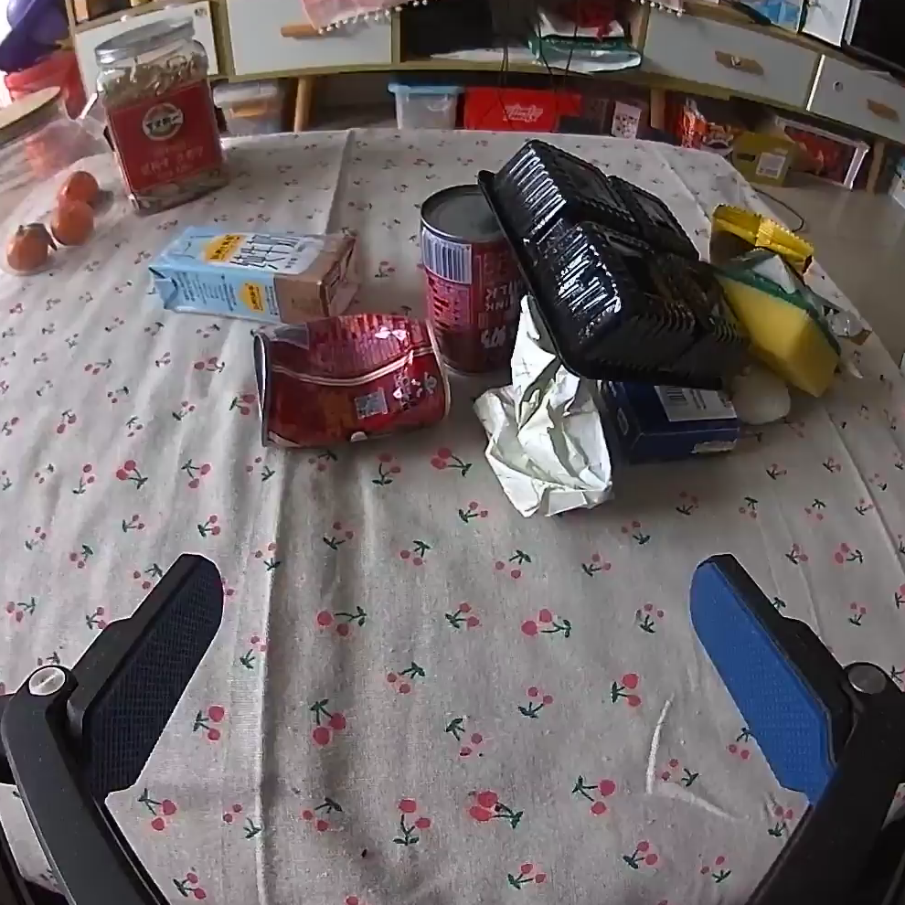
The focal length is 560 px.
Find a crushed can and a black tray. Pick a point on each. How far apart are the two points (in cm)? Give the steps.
Crushed can: pixel (348, 382), depth ≈ 23.6 cm
Black tray: pixel (605, 268), depth ≈ 19.3 cm
Difference across the image ≈ 10.7 cm
Depth difference = 23.6 − 19.3 = 4.3 cm
Total distance = √(difference across the image² + depth difference²) = √(10.7² + 4.3²) = 11.5 cm
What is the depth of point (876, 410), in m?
0.285
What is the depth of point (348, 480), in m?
0.243
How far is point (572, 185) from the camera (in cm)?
21.7
